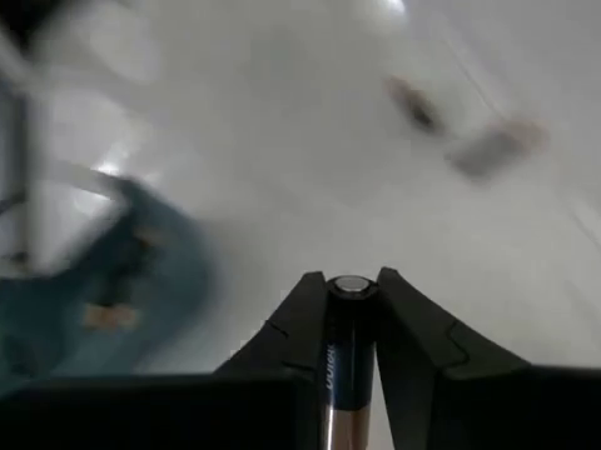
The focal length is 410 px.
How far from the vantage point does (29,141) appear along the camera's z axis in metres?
0.508

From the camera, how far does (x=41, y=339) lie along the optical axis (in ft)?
0.992

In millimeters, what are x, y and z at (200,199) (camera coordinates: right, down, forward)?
(-79, -20, 327)

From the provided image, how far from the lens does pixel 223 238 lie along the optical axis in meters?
0.302

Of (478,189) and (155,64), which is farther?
(155,64)

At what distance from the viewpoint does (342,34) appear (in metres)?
0.310

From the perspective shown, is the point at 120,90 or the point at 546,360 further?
the point at 120,90

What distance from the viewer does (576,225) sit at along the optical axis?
0.641 feet

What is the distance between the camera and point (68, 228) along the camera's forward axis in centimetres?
40.6

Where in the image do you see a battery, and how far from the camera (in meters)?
(346,356), 0.097 meters

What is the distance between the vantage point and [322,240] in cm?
26.1

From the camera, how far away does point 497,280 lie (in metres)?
0.205

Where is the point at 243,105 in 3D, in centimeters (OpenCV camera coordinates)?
(-4.7, -9.9, 33.9)

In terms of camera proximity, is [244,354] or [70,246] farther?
[70,246]

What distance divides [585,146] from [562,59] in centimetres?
5.6

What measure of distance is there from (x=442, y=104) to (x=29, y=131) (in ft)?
1.661

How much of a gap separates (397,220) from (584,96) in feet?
0.388
